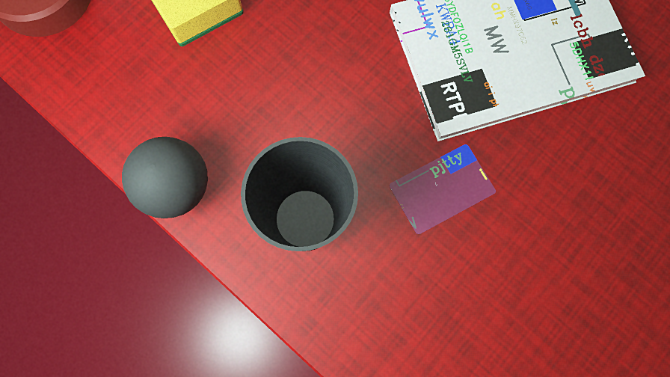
Looking at the cup seen at column 299, row 194 and the spot at column 260, row 213, what sits nearer the lens is the spot at column 260, row 213.
The vector from the card seen at column 442, row 188 to the ball seen at column 164, row 177 has a length of 24 cm.
The segment joining the cup seen at column 299, row 194 and the spot at column 549, row 78 has a length of 26 cm.
From where the picture was taken, the spot at column 514, row 24 is about 50 cm away.
Between the card seen at column 442, row 188 and the ball seen at column 164, row 177, the one closer to the camera is the ball.
Going straight from the spot at column 514, row 24 to the spot at column 422, row 37 covers 9 cm.
